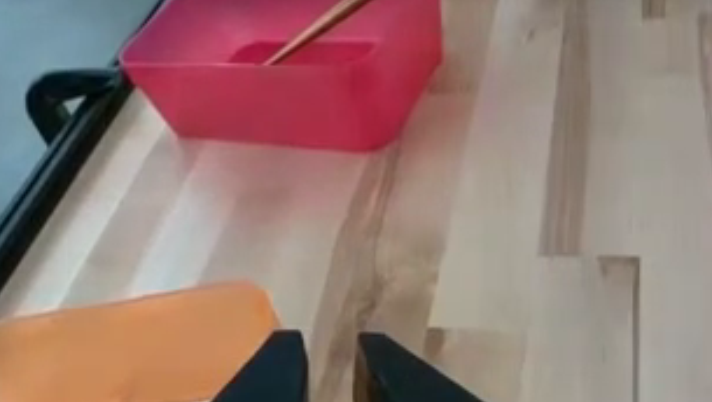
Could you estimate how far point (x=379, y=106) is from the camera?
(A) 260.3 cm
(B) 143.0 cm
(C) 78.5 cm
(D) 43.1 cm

(D)

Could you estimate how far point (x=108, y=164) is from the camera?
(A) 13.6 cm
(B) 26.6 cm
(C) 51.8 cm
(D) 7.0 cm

(C)

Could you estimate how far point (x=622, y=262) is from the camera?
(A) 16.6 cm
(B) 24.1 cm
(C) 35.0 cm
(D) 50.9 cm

(C)

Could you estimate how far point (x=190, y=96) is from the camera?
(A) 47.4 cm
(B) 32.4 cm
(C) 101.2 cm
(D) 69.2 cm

(A)

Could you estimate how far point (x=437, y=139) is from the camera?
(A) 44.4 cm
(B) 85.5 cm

(A)

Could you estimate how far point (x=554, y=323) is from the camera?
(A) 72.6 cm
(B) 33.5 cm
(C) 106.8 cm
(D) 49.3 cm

(B)

